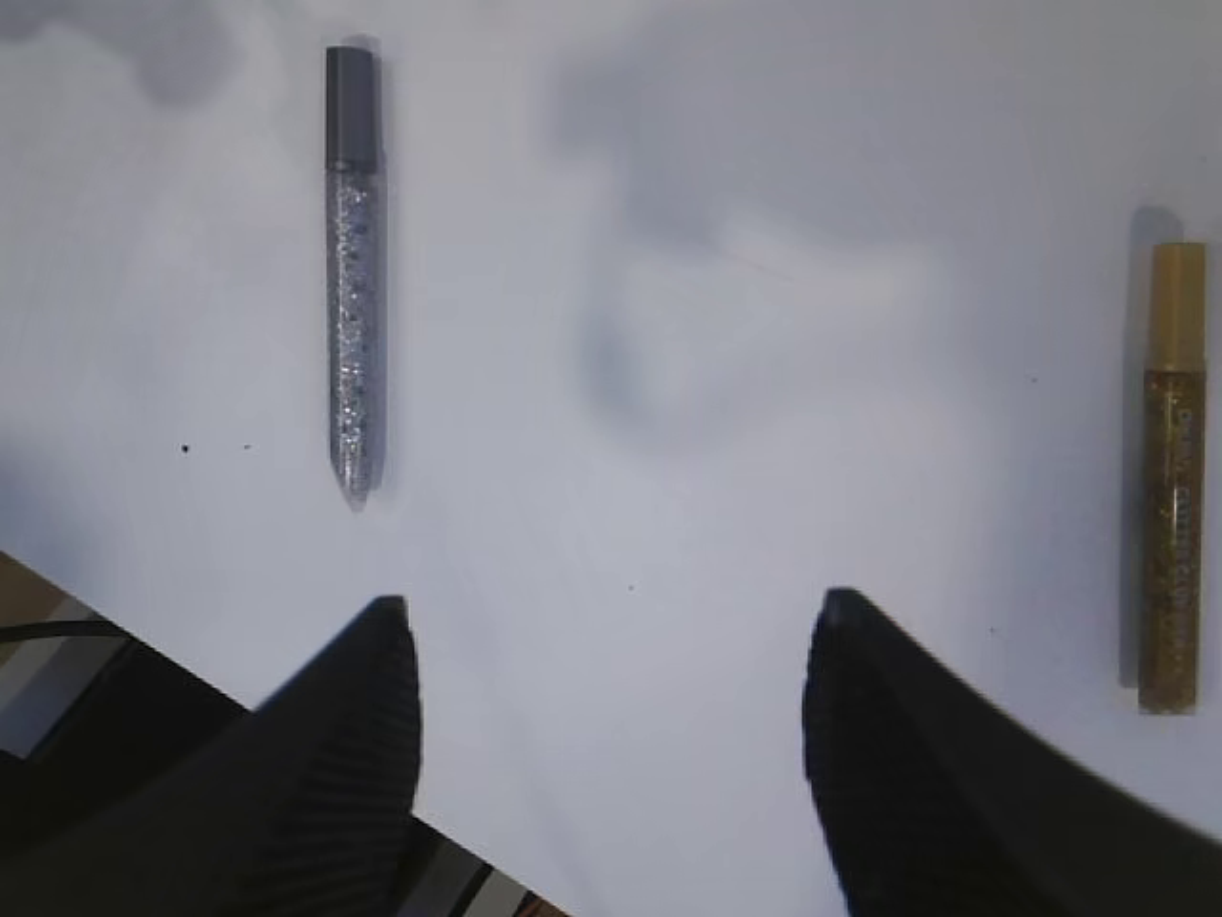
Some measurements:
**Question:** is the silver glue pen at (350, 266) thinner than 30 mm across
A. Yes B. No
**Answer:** A

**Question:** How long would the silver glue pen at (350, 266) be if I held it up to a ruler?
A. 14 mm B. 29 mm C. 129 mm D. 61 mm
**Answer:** C

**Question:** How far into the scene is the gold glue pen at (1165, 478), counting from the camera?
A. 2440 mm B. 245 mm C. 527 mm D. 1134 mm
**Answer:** B

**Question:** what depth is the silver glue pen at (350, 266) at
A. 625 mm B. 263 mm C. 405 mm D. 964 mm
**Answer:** B

